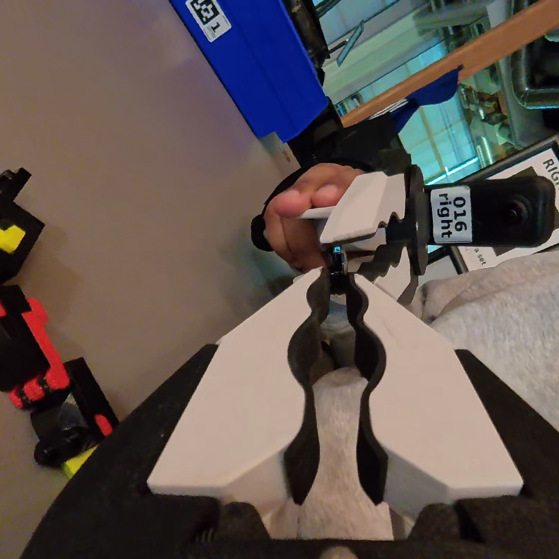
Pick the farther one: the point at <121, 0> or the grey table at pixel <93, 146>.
Probably the point at <121, 0>.
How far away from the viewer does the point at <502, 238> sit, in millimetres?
The depth is 239mm.
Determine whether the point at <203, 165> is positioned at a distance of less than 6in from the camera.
nope
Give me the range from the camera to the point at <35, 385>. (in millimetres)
Its depth is about 114mm.
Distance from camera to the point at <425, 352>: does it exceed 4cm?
yep
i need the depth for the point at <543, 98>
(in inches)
It's roughly 130.9in from the lens.
